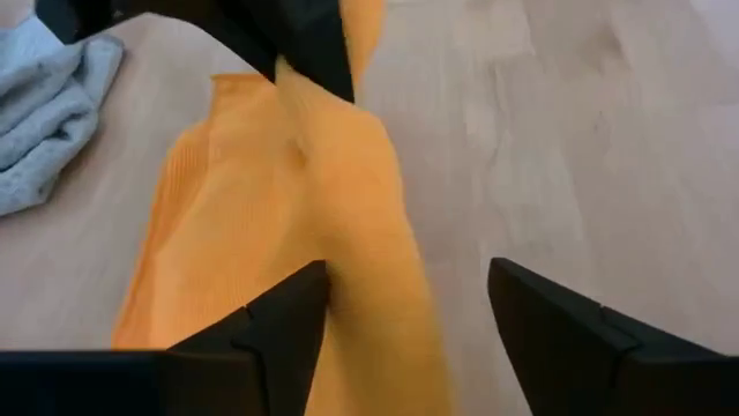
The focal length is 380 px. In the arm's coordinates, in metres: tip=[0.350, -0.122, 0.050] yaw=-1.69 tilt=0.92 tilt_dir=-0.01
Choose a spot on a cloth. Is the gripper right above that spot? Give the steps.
Cloth: pixel (345, 231)
Where the gripper would land: (407, 274)
Error right in the image ≈ -0.016 m
Error up in the image ≈ 0.010 m
Image right, in the arm's axes = (cos(yaw), sin(yaw)) = (cos(-1.69), sin(-1.69)) = (-0.119, -0.993)
Image up, in the arm's axes = (-sin(yaw), cos(yaw)) = (0.993, -0.119)
Move = error right · image right + error up · image up = -0.016 · (-0.119, -0.993) + 0.010 · (0.993, -0.119) = (0.012, 0.015) m
Goal = tip + move = (0.350, -0.122) + (0.012, 0.015) = (0.362, -0.107) m
Length of the move = √(0.012² + 0.015²) = 0.019 m
Lined up (within 0.02 m)? 0.019 < 0.02, so yes
